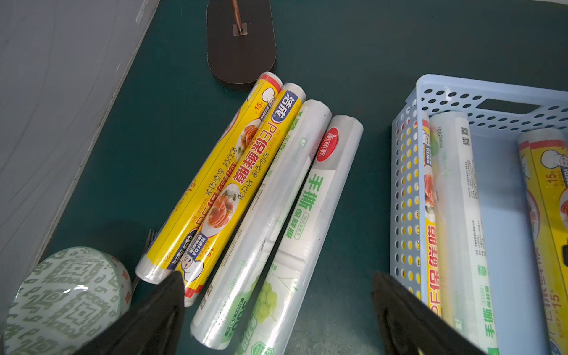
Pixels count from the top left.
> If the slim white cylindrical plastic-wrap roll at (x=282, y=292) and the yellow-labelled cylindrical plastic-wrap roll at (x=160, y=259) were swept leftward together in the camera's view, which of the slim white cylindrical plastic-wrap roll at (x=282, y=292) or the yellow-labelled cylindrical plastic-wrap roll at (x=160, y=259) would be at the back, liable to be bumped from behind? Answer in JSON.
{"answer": "the slim white cylindrical plastic-wrap roll"}
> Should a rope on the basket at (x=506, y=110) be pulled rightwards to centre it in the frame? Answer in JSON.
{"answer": "no"}
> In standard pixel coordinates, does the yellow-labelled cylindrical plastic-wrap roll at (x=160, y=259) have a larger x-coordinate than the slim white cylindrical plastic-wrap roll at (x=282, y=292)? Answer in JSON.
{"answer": "no"}
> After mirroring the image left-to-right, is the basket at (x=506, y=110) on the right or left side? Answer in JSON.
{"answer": "left"}
